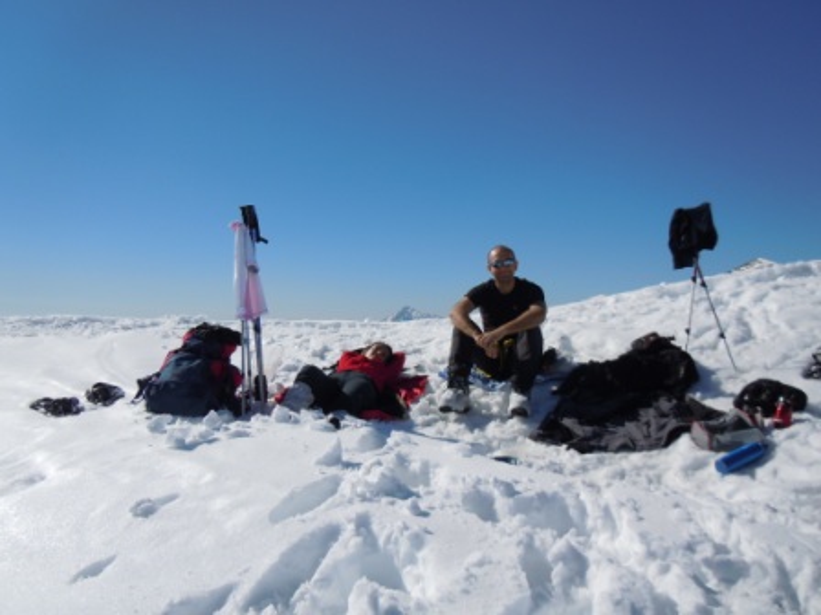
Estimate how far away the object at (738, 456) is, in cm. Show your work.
Endpoints: (715, 469), (768, 446)
Real span ≈ 24.4 cm
Span in pixels = √((768 - 715)² + (469 - 446)²) = 58 px
Focal length ≈ 710 px
Depth = focal length · real span / span in pixels = 710 · 24.4 / 58 = 298.7 cm
